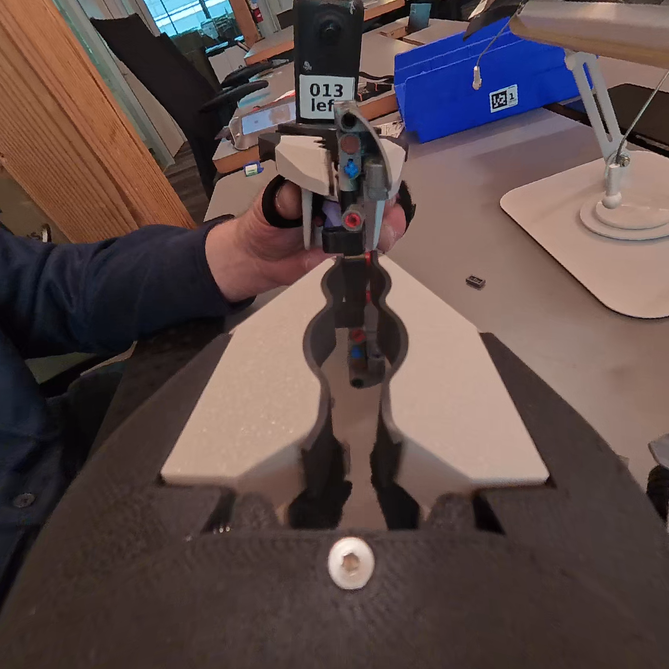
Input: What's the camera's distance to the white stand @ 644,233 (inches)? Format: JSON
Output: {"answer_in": 11.9}
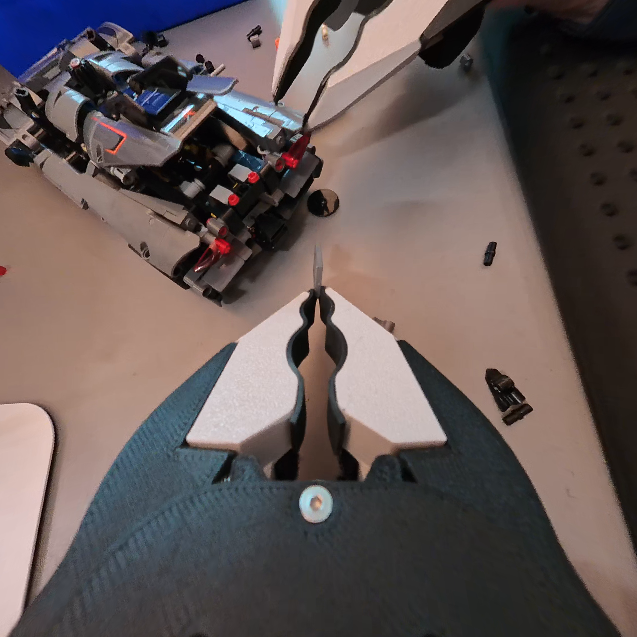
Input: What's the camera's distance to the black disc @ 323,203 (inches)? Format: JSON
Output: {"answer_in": 7.9}
